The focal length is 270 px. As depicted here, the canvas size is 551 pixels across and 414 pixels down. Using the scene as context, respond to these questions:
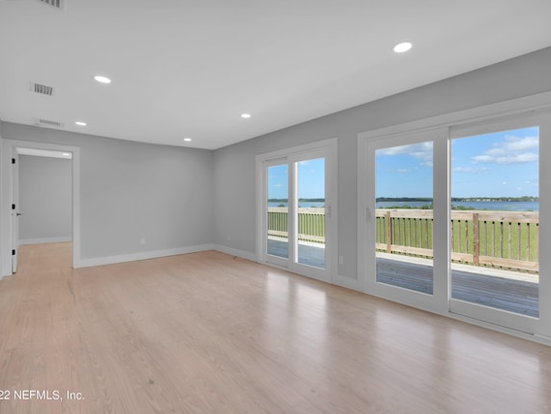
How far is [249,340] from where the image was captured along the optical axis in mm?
2370

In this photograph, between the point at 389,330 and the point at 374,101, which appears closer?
the point at 389,330

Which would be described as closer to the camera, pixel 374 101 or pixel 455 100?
pixel 455 100

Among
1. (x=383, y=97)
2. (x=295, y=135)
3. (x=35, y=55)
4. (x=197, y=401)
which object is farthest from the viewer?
(x=295, y=135)

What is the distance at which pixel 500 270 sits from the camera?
11.0ft

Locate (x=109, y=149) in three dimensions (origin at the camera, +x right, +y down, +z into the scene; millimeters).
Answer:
(-3214, -1112, 5443)

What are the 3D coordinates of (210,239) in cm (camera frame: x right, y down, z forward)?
(-158, 81, 678)

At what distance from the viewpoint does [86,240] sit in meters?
5.17

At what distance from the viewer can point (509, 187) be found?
8.24 ft

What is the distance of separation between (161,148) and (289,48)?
15.1ft

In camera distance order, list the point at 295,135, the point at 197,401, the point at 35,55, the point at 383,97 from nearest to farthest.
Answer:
the point at 197,401
the point at 35,55
the point at 383,97
the point at 295,135

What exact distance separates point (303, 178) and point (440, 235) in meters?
2.26

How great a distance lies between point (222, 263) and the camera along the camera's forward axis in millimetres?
5333

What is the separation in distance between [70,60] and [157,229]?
402 centimetres

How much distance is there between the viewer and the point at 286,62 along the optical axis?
248cm

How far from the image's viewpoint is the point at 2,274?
4453mm

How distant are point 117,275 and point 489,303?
5.09 metres

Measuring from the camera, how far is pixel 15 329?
266 cm

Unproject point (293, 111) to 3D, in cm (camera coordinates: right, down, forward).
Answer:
(27, -135, 387)

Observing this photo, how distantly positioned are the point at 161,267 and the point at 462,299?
4666 mm

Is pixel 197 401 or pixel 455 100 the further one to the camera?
pixel 455 100

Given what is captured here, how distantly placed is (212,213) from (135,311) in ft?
12.6

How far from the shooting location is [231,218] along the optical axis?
6140 mm
